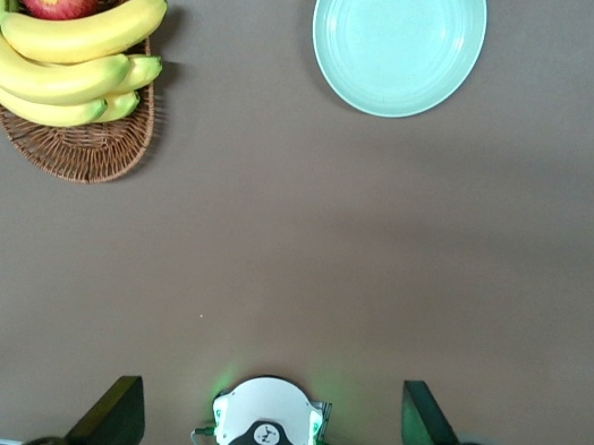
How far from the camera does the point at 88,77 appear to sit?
0.47 m

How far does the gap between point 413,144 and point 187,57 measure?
0.31m

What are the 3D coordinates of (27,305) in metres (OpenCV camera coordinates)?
(-0.429, 0.132, 0.694)

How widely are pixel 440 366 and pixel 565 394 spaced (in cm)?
22.2

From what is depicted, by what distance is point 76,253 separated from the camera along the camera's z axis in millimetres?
658

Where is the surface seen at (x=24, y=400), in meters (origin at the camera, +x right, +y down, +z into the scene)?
(-0.483, 0.316, 0.765)

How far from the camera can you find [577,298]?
65.2 cm

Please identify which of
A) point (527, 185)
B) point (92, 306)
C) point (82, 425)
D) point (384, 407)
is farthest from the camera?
point (384, 407)

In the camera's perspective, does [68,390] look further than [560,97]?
Yes

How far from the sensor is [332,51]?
0.53 meters

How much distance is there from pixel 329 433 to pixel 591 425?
45.4 cm

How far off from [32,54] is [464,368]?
2.405ft

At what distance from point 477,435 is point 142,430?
30.57 inches

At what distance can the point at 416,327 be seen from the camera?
0.68 metres

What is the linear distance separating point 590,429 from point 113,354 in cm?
82.7

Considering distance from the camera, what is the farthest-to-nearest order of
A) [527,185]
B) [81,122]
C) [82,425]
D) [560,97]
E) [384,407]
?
[384,407] → [527,185] → [560,97] → [81,122] → [82,425]

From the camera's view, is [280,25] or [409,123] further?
[409,123]

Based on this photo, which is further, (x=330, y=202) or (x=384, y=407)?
(x=384, y=407)

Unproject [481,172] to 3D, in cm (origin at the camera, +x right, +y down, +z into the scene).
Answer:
(24.8, -6.7, 59.1)

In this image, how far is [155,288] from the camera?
0.67 meters

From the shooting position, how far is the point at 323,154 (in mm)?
590

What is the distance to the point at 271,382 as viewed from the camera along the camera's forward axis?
28.13 inches

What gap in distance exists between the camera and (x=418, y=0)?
517mm
